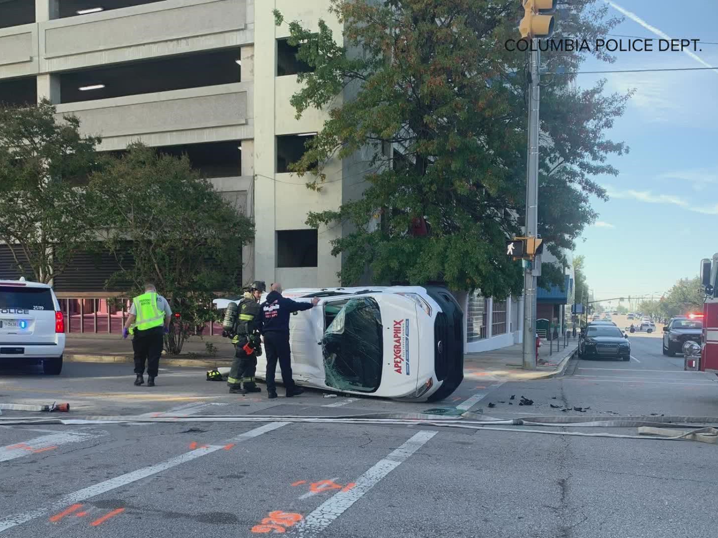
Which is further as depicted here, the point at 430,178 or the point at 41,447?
the point at 430,178

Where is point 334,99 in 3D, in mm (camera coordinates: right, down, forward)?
(-720, -5018, 21432)

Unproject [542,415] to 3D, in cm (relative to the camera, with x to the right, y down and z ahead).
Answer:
(253, 203, 1020)

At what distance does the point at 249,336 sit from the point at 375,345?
1945 millimetres

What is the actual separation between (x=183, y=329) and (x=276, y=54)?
30.6 feet

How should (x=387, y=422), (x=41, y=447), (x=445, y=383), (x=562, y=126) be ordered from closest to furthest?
(x=41, y=447) < (x=387, y=422) < (x=445, y=383) < (x=562, y=126)

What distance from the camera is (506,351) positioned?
93.0 feet

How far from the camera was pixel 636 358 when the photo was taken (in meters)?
28.3

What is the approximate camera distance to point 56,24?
974 inches

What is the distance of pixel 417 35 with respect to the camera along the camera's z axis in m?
18.1

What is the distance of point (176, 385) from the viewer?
12624mm

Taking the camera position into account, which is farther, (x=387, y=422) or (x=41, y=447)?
(x=387, y=422)

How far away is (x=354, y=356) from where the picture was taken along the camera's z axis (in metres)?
10.9

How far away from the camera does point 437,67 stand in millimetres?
17765

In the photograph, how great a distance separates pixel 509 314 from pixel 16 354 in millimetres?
28782

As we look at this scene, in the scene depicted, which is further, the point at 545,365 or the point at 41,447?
the point at 545,365

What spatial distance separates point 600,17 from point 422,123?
573cm

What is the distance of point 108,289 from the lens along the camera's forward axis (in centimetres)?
2448

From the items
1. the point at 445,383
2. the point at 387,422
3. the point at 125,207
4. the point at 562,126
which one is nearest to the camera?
the point at 387,422

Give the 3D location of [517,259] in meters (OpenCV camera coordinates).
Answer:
(4.23, -0.25, 19.64)

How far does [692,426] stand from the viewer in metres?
9.25

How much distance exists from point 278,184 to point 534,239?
8231mm

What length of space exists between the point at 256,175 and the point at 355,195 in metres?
3.20
